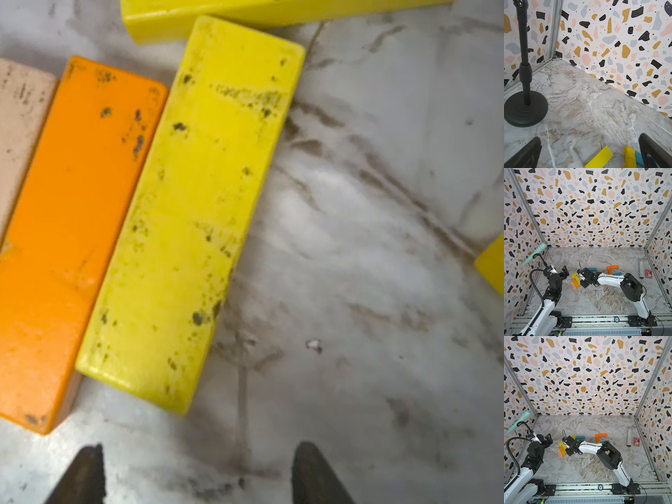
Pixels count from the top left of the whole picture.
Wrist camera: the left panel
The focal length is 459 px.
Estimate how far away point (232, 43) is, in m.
0.118
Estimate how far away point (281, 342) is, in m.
0.121
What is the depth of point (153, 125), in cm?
11.9
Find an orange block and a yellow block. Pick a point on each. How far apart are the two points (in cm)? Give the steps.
Orange block: at (60, 242), depth ≈ 11.9 cm
Yellow block: at (191, 213), depth ≈ 11.5 cm
Difference in the image plane ≈ 3.5 cm
Depth difference = 11.9 − 11.5 = 0.4 cm
Total distance = √(difference in the image plane² + depth difference²) = √(3.5² + 0.4²) = 3.5 cm
